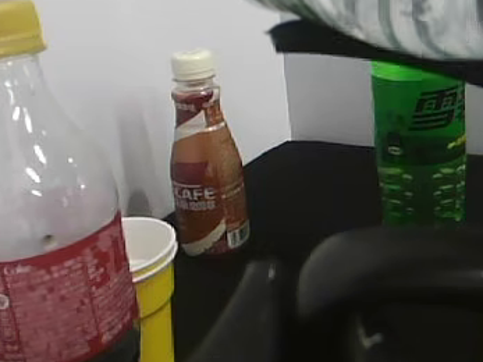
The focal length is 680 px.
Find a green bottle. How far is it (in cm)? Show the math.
Pixel: (416, 141)
Opposite edges: (374, 143), (465, 141)
Size in pixels = sqrt((465 - 374)^2 + (143 - 141)^2) = 91 px
Physical size: about 6.1 cm
Distance from the camera = focal length * physical size / size in pixels = 680 * 6.1 / 91 = 45.6 cm
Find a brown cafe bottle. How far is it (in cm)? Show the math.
Pixel: (208, 162)
Opposite edges: (191, 51), (216, 256)
Size in pixels = sqrt((216 - 191)^2 + (256 - 51)^2) = 207 px
Physical size: about 15.8 cm
Distance from the camera = focal length * physical size / size in pixels = 680 * 15.8 / 207 = 51.9 cm
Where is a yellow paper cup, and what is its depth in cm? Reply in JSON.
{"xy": [151, 301], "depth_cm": 37.4}
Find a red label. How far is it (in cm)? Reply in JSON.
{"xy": [59, 308], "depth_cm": 23.6}
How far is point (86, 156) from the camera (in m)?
0.25
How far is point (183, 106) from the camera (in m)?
0.51
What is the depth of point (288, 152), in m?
0.74
